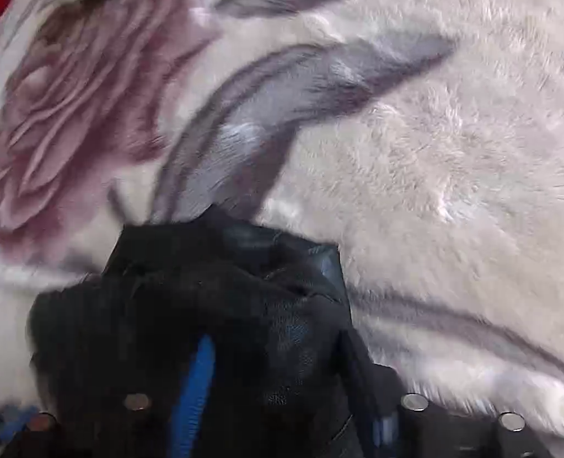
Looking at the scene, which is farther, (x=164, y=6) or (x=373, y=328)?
(x=164, y=6)

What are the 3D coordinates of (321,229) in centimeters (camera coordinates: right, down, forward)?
(2.3, 0.0, 19.6)

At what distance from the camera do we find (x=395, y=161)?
0.180m

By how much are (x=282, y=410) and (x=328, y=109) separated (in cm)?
16.6

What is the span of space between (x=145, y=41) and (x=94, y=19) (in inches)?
5.98

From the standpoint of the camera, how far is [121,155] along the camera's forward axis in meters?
0.272

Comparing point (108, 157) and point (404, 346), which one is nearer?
point (404, 346)

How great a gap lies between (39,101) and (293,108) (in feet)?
1.305

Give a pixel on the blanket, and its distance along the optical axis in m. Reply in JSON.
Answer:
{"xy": [470, 150], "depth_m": 0.164}

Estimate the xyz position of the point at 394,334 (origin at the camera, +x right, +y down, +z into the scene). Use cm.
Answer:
(6.3, 5.8, 17.5)

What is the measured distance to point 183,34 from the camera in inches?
10.04

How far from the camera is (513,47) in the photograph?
0.149 metres

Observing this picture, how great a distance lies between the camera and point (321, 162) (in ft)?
0.650

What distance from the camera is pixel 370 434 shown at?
0.072 metres

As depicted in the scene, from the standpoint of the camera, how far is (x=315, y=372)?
0.387 ft

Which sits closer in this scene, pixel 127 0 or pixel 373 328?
pixel 373 328

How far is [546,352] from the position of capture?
13.8cm

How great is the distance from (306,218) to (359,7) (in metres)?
0.150
